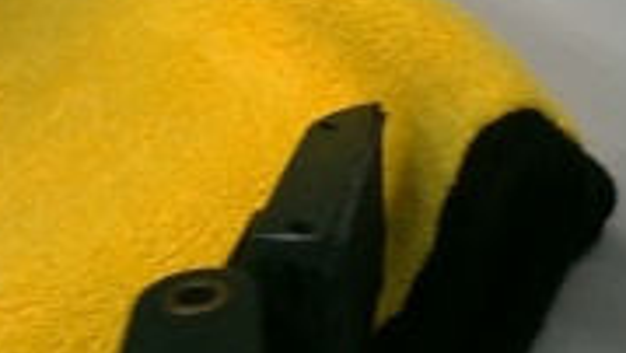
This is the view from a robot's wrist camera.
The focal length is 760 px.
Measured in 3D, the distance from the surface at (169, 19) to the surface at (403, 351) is eighty-two millimetres.
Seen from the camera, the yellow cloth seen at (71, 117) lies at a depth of one hundred forty-one millimetres.
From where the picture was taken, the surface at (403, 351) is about ninety millimetres away.
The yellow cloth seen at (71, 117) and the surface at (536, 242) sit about eighty-seven millimetres from each other.
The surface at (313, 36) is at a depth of one hundred twenty-two millimetres.
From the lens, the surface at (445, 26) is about one hundred three millimetres away.
